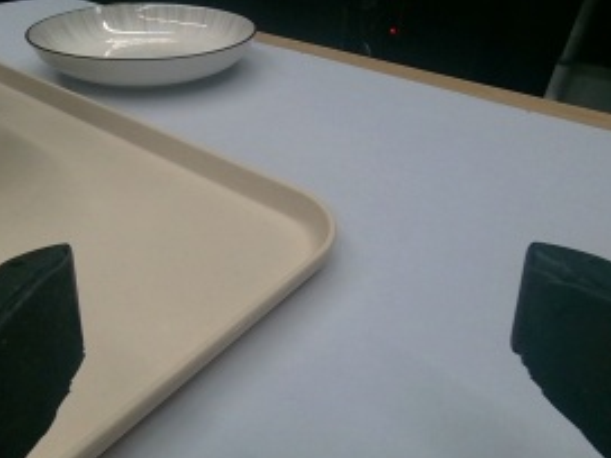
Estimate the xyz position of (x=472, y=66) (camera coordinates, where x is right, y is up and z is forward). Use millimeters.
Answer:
(457, 451, 1407)

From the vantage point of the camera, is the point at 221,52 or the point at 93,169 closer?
the point at 93,169

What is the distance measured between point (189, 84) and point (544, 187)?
0.246 metres

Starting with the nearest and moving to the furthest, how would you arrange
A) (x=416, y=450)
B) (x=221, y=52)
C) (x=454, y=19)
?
1. (x=416, y=450)
2. (x=221, y=52)
3. (x=454, y=19)

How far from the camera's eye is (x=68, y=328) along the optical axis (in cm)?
7.4

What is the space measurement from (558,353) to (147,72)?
0.994ft

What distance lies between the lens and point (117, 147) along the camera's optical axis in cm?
26.9

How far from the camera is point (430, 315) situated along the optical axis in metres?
0.187

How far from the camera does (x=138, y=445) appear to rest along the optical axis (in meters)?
0.132

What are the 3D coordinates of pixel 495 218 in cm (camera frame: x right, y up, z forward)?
(9.0, 0.5, 24.5)

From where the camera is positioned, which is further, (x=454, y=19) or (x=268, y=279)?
(x=454, y=19)

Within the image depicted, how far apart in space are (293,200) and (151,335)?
9.0 centimetres

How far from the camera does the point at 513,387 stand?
164 millimetres

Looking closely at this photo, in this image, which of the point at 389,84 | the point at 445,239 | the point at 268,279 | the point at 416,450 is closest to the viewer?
the point at 416,450

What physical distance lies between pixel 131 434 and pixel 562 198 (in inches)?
9.27

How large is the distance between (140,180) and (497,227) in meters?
0.175

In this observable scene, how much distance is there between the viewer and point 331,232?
0.201 m

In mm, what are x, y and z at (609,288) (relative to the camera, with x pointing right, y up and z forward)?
(45, -9, 78)

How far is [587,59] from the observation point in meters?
1.517

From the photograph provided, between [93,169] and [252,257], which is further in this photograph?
[93,169]

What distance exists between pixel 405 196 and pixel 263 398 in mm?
142

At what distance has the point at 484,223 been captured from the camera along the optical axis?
0.242 meters

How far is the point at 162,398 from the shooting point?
138 millimetres
